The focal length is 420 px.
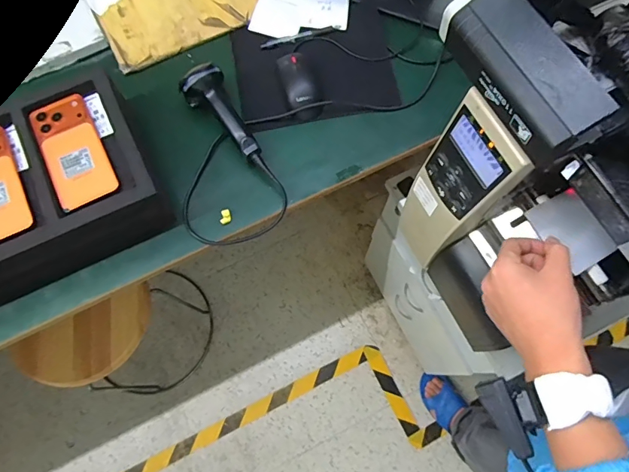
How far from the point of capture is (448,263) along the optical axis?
62.4 cm

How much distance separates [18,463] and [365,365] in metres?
1.007

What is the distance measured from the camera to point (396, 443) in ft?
3.946

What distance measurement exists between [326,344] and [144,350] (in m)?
0.559

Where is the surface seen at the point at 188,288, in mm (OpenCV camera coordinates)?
(-400, 168, 1338)

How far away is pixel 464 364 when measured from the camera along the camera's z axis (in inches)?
33.77

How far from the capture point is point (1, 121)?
1.870 ft

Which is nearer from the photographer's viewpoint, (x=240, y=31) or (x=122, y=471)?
(x=240, y=31)

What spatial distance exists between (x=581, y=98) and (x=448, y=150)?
15.5 centimetres

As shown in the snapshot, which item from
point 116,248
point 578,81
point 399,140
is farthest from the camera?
point 399,140

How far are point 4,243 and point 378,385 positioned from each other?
1023 millimetres

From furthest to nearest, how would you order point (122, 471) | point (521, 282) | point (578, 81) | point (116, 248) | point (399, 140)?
point (122, 471) → point (399, 140) → point (116, 248) → point (521, 282) → point (578, 81)

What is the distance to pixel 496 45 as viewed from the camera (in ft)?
1.188

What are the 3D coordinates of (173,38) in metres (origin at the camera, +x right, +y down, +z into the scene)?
(-0.237, -0.332, 0.708)

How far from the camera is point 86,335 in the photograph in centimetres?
84.4

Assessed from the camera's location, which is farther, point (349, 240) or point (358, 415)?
point (349, 240)

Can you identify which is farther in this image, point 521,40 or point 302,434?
point 302,434

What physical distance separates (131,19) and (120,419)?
3.505ft

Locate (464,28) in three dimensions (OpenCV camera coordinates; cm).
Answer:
(13.5, -18.7, 37.9)

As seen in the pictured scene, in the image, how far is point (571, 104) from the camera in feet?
1.087

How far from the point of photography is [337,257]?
4.457 feet

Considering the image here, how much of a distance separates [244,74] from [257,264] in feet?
2.482

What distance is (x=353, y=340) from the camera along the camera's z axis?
1287 mm
